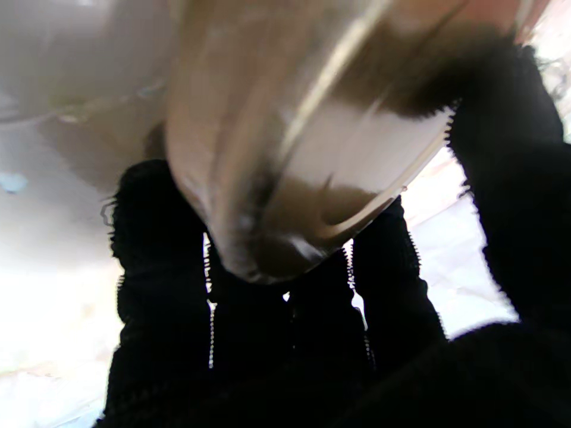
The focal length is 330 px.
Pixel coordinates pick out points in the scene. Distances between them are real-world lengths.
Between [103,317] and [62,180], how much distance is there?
11.3 centimetres

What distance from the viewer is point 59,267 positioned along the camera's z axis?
11.3cm

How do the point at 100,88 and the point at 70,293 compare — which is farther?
the point at 70,293

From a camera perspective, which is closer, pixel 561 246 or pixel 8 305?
pixel 561 246

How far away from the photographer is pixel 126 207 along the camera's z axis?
88 mm

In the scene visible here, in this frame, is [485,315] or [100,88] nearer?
[100,88]

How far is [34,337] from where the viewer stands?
151 millimetres

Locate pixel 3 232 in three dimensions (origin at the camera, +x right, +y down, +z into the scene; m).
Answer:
(-0.071, 0.005, 0.087)

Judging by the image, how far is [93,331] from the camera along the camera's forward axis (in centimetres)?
17.9

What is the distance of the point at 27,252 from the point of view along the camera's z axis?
99 mm

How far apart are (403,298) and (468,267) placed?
384 mm

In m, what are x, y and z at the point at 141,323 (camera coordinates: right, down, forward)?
(-0.036, 0.028, 0.086)

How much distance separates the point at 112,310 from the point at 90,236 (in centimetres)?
7.5

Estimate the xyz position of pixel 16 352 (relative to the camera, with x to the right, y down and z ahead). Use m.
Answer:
(-0.121, 0.062, 0.155)

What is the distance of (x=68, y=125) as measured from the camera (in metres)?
0.069

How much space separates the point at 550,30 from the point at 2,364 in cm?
28.6

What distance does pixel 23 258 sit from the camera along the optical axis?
0.100 meters

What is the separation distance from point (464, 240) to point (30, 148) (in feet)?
1.573

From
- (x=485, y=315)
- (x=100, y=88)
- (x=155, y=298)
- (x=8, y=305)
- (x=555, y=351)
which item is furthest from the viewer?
(x=485, y=315)

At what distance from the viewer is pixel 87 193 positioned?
89mm

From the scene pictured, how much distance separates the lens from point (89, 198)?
9.2cm

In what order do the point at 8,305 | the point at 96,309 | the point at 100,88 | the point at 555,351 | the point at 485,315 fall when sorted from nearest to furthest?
1. the point at 555,351
2. the point at 100,88
3. the point at 8,305
4. the point at 96,309
5. the point at 485,315

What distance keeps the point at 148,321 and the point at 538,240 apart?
0.087 meters
